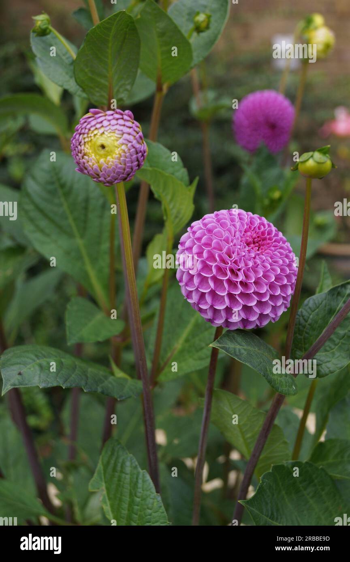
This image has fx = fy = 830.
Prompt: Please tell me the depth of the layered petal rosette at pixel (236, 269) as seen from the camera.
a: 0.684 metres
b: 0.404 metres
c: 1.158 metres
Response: b: 0.404 metres

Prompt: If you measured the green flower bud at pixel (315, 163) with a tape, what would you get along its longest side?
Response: 0.019 metres

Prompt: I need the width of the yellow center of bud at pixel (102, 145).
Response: 0.017 metres

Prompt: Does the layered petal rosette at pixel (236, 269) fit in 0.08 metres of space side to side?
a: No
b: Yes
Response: b: Yes

